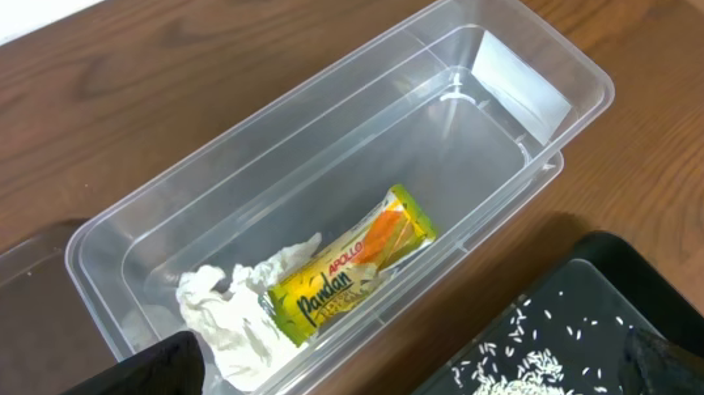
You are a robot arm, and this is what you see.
(1) Want to know: the black tray at (606, 288) or the small yellow-green printed snack wrapper, nearer the gripper tips?
Solution: The small yellow-green printed snack wrapper
